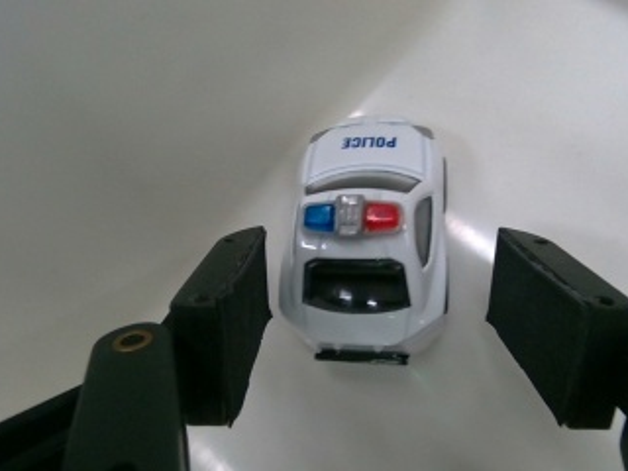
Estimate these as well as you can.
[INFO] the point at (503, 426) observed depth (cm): 11
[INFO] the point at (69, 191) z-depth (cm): 9
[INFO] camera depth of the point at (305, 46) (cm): 11
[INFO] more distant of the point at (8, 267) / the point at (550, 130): point at (550, 130)
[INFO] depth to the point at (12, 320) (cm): 10
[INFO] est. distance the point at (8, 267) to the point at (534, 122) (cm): 14
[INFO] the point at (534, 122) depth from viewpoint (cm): 12
